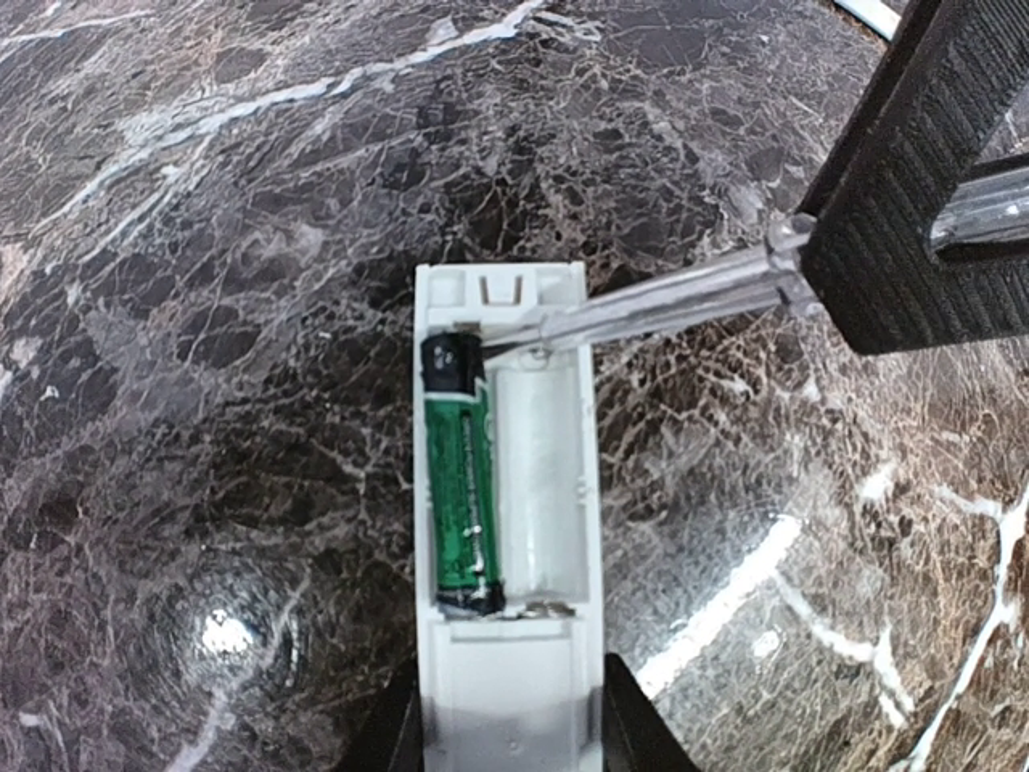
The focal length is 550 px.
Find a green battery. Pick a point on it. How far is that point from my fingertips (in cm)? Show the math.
Where the fingertips would meet: pixel (514, 680), depth ≈ 9.2 cm
Green battery: pixel (470, 587), depth ≈ 7.5 cm
Ahead = object depth - fingertip depth = 7.5 - 9.2 = -1.7 cm
Right of the fingertips ≈ -0.7 cm
Down from the fingertips ≈ -2.6 cm
Distance = √(ahead² + right² + down²) = √((-1.7)² + (-0.7)² + (-2.6)²) = 3.2 cm
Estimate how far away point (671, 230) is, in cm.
12.4
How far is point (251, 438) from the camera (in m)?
0.104
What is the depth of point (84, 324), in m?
0.106
